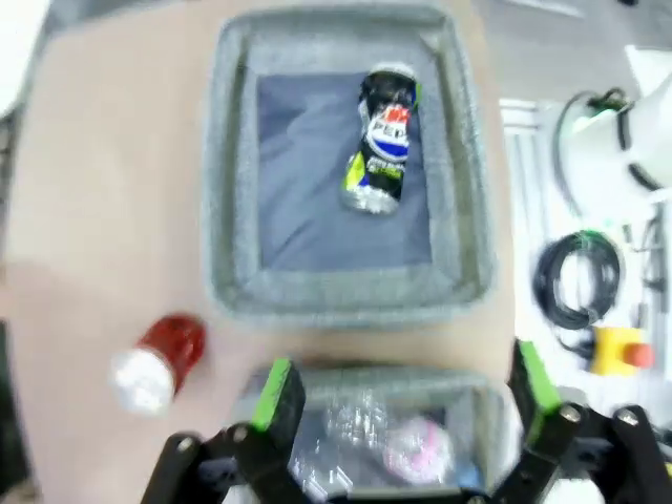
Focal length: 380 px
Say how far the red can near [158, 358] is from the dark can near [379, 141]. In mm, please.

roughly 243 mm

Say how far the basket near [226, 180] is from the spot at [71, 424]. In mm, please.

roughly 337 mm

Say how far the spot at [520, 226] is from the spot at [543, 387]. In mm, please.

roughly 460 mm

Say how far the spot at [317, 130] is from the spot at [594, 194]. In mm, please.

roughly 392 mm

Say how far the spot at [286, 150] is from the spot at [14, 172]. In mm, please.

roughly 372 mm

